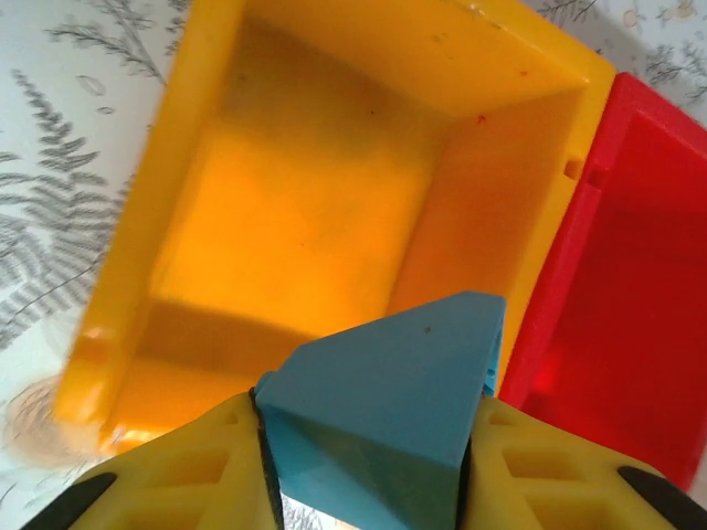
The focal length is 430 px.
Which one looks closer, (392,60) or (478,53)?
(478,53)

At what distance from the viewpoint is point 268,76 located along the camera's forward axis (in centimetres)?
17.1

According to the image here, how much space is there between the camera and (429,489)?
6.8cm

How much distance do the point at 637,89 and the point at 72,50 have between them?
194 mm

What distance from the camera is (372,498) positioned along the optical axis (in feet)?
0.250

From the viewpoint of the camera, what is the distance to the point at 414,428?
71mm

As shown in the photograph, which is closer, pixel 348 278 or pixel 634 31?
pixel 348 278

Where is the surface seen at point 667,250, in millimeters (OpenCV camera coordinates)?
(158, -8, 216)

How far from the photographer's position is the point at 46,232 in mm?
157

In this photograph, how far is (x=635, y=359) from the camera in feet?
0.710

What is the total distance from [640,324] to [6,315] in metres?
0.282

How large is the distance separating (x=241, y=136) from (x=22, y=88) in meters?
0.074

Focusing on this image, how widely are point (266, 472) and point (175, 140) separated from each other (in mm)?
77

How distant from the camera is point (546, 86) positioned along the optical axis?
0.140 meters

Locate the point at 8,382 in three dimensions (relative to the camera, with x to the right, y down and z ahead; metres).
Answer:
(-0.131, 0.044, 0.160)

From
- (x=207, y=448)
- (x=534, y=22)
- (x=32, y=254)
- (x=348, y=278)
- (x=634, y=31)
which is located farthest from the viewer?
(x=634, y=31)

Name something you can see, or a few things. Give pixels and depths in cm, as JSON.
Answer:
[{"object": "blue lego", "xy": [387, 387], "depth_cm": 8.1}, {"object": "orange-yellow container", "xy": [134, 266], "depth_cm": 10.2}, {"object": "red container", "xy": [652, 287], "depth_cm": 21.8}]

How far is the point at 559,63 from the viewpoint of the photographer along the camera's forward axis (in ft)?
0.421
